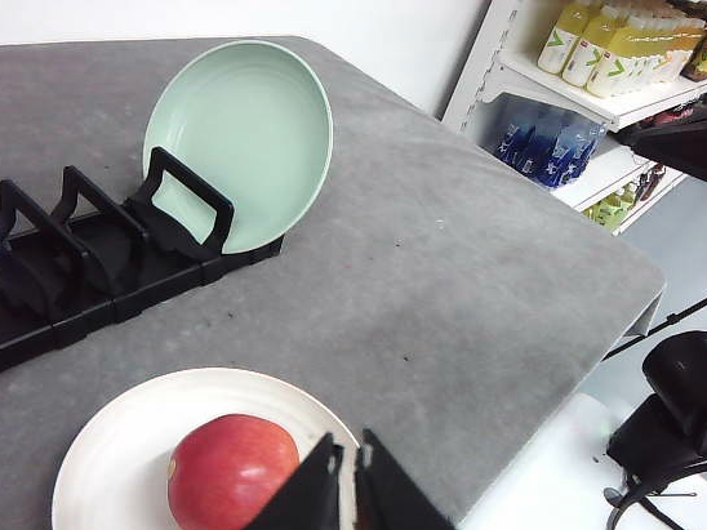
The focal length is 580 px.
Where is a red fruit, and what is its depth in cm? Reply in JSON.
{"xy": [235, 461], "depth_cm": 33.7}
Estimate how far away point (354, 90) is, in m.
1.01
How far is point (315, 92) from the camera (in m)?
0.53
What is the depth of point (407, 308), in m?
0.61
